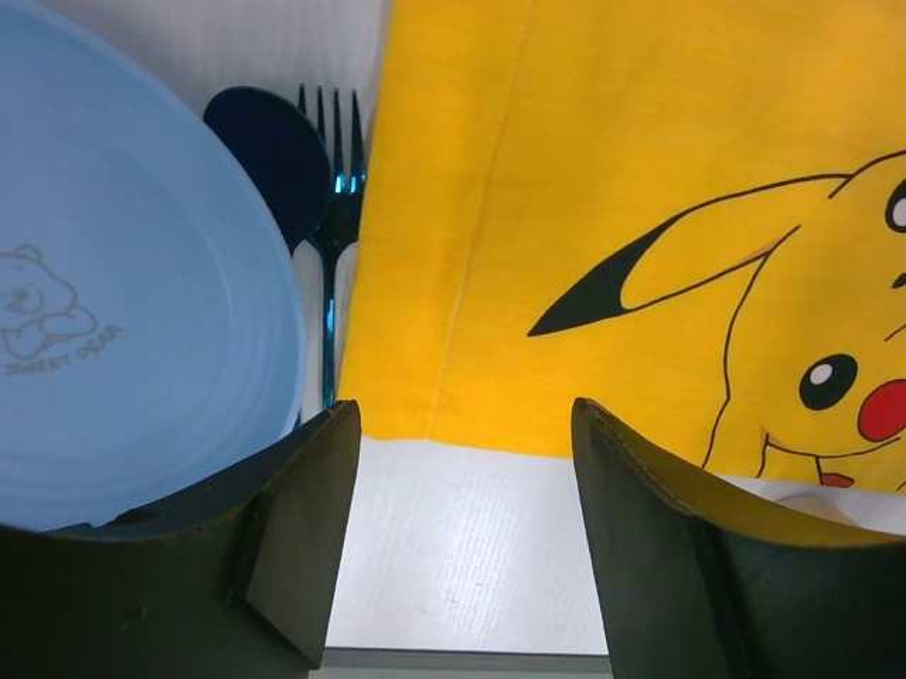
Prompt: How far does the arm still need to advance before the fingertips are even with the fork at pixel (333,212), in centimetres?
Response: roughly 7.7 cm

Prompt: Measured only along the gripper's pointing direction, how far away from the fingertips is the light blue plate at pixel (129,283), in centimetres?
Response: roughly 5.9 cm

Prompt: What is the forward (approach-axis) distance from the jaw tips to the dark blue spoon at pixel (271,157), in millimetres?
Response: roughly 80 mm

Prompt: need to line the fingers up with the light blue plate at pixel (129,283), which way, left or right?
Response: left

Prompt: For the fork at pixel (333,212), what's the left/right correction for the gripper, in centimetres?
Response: left: 4.6 cm

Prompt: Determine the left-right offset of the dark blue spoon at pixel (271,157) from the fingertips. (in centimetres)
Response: left: 6.4 cm

